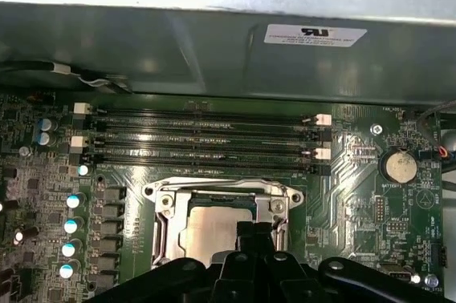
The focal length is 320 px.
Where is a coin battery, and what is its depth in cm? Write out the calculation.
Pixel: (398, 164)
Edges: (379, 162), (416, 170)
Size in the image = √((416 − 379)² + (170 − 162)²) = 38 px
Physical size ≈ 2.3 cm
Depth = focal length × physical size / size in the image = 320 × 2.3 / 38 = 19.4 cm
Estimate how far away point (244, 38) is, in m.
0.106
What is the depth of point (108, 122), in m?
0.205
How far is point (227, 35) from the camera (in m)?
0.104
